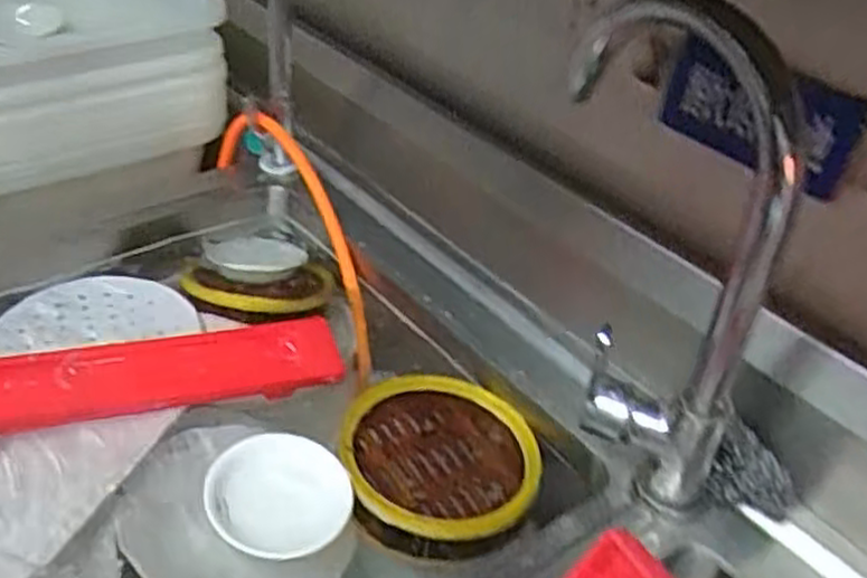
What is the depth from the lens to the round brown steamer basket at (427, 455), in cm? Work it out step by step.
Edge pixels: (342, 462), (543, 462)
Real size parallel to the image plane ≈ 16.9 cm
Apparent size = 543 − 342 = 201 px
Focal length ≈ 820 px
Distance from the camera = focal length × real size ÷ apparent size = 820 × 16.9 ÷ 201 = 68.9 cm
